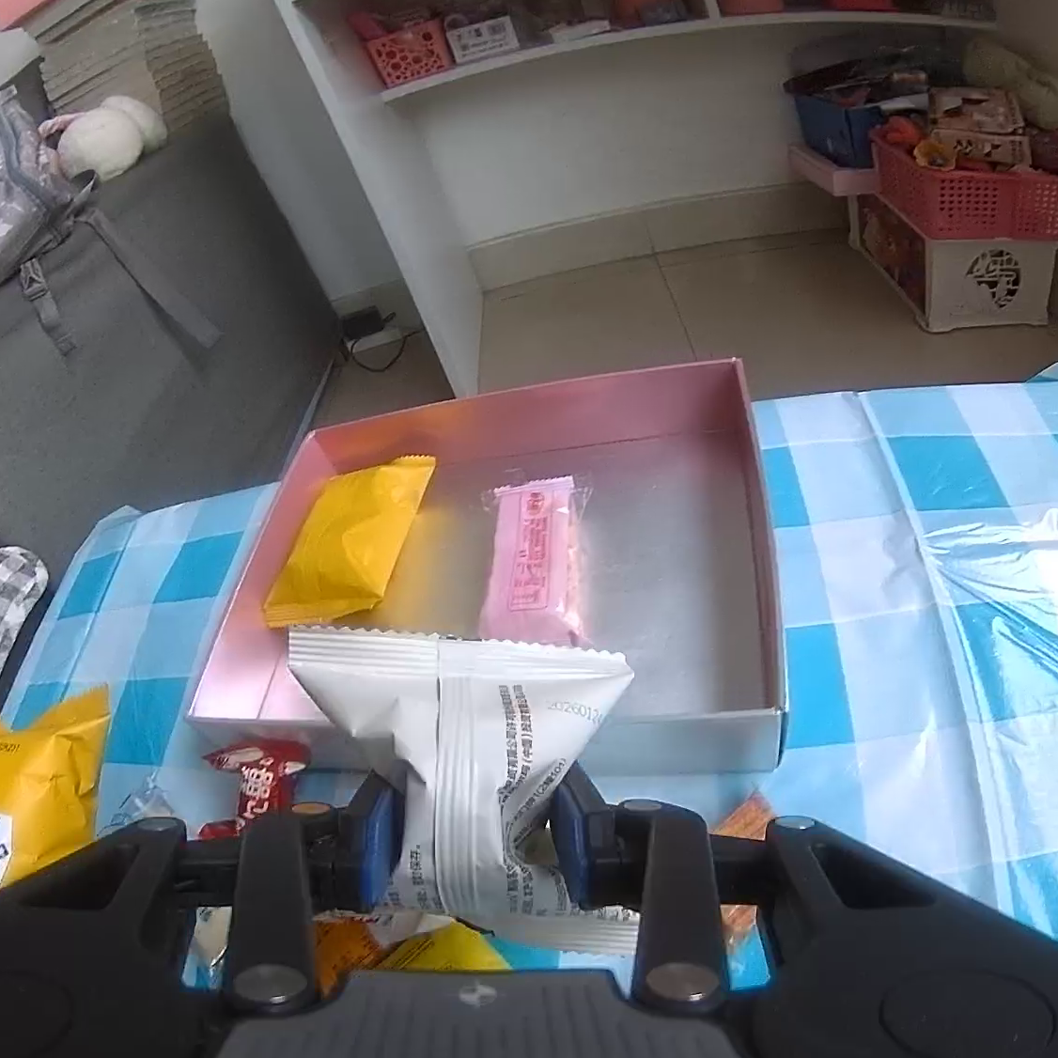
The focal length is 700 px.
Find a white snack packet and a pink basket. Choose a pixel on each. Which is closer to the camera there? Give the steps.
White snack packet: pixel (477, 730), depth ≈ 12.4 cm
Pink basket: pixel (404, 55), depth ≈ 74.0 cm
Depths: 12.4 < 74.0
Answer: white snack packet
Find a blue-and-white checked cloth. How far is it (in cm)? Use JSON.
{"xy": [1004, 568], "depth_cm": 25.1}
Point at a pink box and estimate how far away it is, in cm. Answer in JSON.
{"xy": [680, 573], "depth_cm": 30.9}
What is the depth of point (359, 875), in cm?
9.6
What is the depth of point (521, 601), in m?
0.29
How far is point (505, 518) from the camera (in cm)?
32.4
